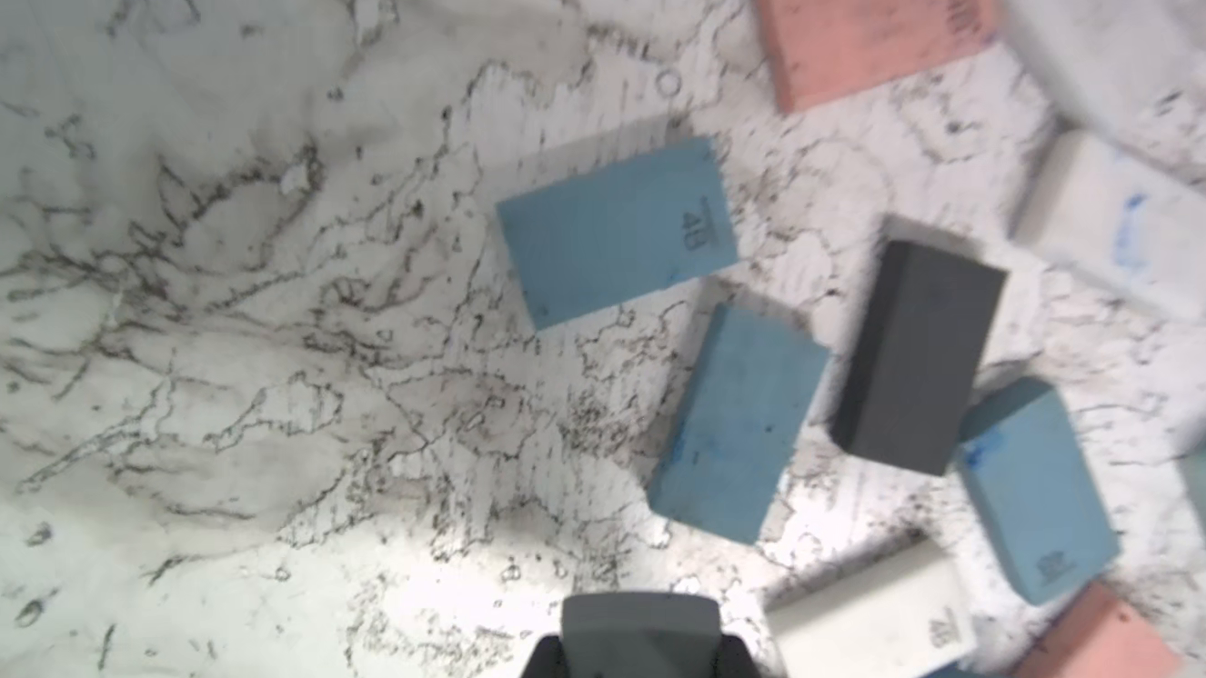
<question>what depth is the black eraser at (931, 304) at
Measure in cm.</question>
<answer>13 cm</answer>
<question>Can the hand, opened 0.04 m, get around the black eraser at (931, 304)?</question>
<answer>yes</answer>
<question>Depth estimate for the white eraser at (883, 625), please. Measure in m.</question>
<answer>0.14 m</answer>
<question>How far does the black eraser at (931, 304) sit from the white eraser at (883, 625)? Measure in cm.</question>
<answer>7 cm</answer>
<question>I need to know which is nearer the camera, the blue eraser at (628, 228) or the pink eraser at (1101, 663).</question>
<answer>the blue eraser</answer>
